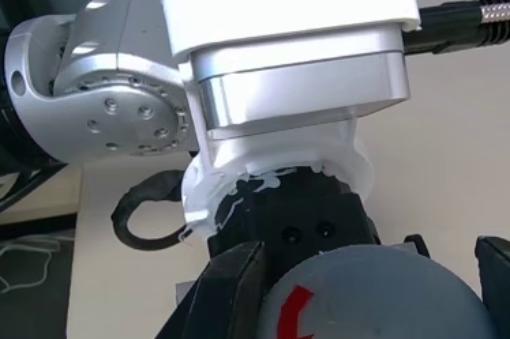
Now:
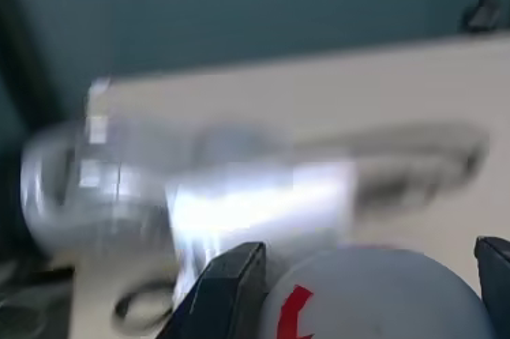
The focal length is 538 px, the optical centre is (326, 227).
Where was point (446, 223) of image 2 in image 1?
[468, 173]
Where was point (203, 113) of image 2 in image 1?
hidden
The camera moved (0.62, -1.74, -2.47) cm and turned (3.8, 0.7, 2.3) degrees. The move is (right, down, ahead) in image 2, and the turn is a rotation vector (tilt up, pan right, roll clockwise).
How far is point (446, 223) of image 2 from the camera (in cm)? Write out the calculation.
Same point in image 1: (468, 173)
Lens distortion: small
Without the rotation = (468, 173) rotated by (-3.8, -0.7, -2.3) degrees = (459, 203)
Parallax in y = 203 - 223 = -20 px
Pixels from centre = 203 - 227 = -24 px
Depth = (focal length * move down - pixels from centre * move ahead) / parallax = (538 * (-1.74) - (-24) * (-2.47)) / (-20) = (-936.12 - 59.28) / (-20) = -995.4 / (-20) = 49.8 cm
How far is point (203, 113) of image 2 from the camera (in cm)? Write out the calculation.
Same point in image 1: hidden, so can't triangulate
Estimated depth: about 63.5 cm
